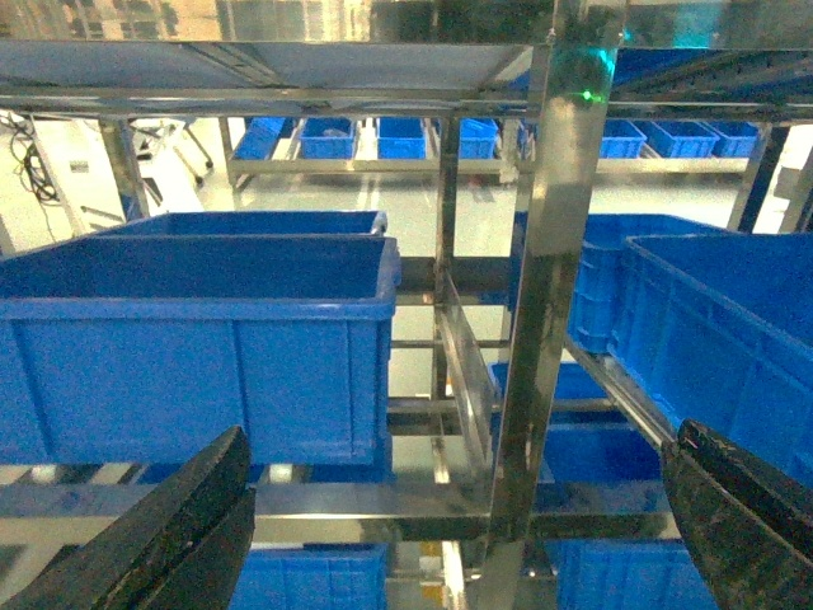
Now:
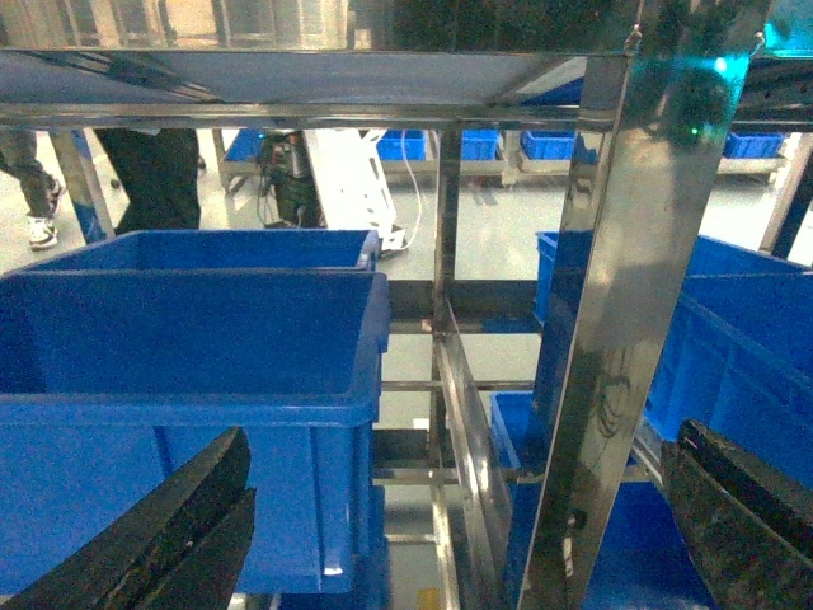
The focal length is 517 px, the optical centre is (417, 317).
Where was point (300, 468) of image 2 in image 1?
[337, 357]
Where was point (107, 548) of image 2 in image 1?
on the gripper
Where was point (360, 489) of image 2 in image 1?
[381, 381]
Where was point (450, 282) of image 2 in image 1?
[449, 260]
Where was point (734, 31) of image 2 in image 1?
[607, 32]
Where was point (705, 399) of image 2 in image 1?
[654, 331]
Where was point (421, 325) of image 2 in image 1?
[422, 299]
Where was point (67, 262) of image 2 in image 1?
[119, 231]
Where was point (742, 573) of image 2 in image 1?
on the gripper
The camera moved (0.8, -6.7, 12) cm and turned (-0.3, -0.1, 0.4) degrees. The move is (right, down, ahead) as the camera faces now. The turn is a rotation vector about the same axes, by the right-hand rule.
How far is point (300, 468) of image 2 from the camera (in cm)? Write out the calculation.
Match in image 1: (337, 357)
Lens distortion: small
With the camera's turn undone = (337, 357) rotated by (0.3, 0.1, -0.4) degrees = (338, 355)
Disparity in y = 355 - 468 = -113 px
Pixels from centre = 355 - 317 = 38 px
Depth = (focal length × move down - pixels from centre × move ahead) / disparity = (517 × (-6.7) - 38 × 12) / (-113) = (-3463.9 - 456) / (-113) = -3919.9 / (-113) = 34.7 cm
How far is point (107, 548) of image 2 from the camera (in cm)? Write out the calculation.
Match in image 1: it moves with the camera, so can't triangulate
Depth ≈ 6.8 cm
